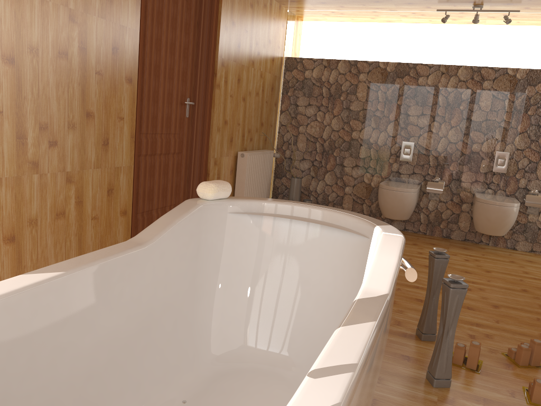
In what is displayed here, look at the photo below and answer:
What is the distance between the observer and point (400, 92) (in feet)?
15.6

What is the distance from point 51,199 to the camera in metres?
2.45

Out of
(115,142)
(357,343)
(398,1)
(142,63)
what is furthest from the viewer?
(398,1)

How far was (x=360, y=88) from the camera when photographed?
4903mm

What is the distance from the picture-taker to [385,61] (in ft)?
15.7

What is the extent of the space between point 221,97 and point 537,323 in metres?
2.84

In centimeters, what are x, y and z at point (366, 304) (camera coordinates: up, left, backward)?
(-26, -25, -122)

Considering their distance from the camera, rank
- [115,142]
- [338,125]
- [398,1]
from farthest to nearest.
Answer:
[338,125]
[398,1]
[115,142]

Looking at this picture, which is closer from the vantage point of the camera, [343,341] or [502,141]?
[343,341]

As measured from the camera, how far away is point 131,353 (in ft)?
4.94

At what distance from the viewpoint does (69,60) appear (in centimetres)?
242

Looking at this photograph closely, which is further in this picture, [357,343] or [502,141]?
[502,141]

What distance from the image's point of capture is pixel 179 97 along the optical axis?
3.68 meters

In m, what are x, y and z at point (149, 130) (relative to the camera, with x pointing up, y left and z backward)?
(0.52, 0.88, -3.40)

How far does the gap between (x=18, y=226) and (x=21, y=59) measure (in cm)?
79

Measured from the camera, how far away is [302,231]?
2012 mm

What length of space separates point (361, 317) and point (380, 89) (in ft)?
13.4

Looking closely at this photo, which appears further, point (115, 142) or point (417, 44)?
point (417, 44)

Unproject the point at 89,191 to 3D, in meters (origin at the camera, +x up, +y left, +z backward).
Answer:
(0.07, 1.04, -2.70)

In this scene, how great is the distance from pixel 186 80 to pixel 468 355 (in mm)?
2795

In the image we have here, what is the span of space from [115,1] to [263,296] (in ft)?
6.16

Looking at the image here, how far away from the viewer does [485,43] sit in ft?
14.5

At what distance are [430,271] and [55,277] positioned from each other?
1796mm
